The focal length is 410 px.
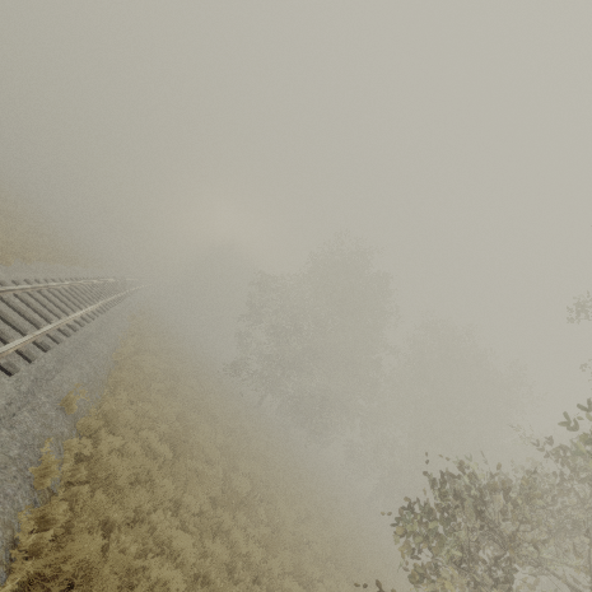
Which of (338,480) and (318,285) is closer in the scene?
(318,285)

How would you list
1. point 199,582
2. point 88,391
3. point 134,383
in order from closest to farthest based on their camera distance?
point 199,582 < point 88,391 < point 134,383

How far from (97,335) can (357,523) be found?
732 inches

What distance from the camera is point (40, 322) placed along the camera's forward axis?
1150 cm

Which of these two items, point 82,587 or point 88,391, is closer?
point 82,587

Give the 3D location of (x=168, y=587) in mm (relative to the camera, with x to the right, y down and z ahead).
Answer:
(-2134, 4856, 7311)

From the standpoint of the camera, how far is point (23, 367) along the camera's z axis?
337 inches

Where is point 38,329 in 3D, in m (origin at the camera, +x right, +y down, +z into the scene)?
(-6.91, 0.84, 11.13)

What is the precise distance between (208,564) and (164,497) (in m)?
1.72

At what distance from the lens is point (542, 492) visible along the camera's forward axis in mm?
12137

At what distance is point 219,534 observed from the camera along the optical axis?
10.3 metres

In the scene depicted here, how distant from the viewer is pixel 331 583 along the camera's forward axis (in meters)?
12.8

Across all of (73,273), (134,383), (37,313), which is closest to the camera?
(37,313)

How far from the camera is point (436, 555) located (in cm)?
908

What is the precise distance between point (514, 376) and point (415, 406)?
33.2ft
